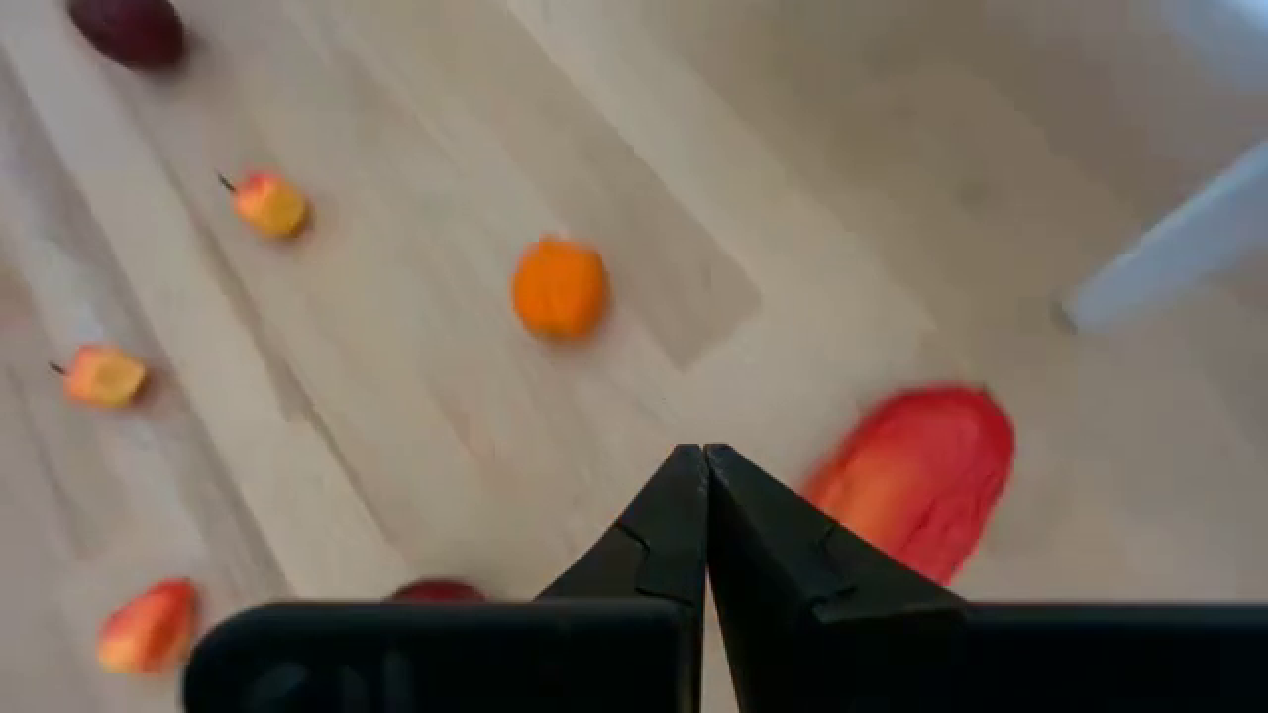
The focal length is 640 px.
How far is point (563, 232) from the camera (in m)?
0.294
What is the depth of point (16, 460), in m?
0.299
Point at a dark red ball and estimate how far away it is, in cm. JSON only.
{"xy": [133, 30], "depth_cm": 31.7}
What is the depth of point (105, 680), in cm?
26.9
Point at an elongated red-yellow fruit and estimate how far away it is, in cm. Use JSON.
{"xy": [147, 630], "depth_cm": 25.1}
